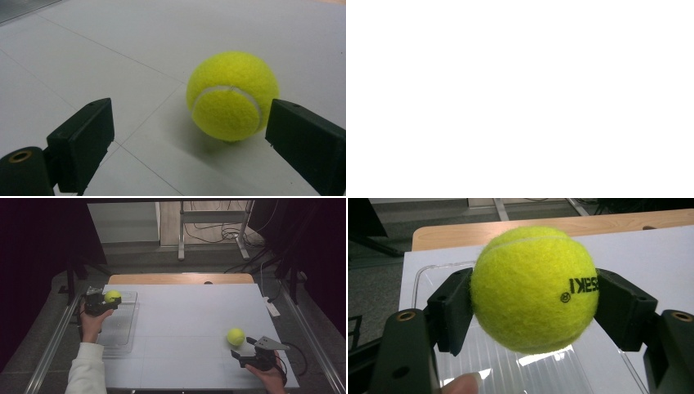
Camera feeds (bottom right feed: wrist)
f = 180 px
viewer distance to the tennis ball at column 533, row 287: 78 millimeters
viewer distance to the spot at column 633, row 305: 75 millimeters
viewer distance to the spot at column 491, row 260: 84 millimeters
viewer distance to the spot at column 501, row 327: 87 millimeters
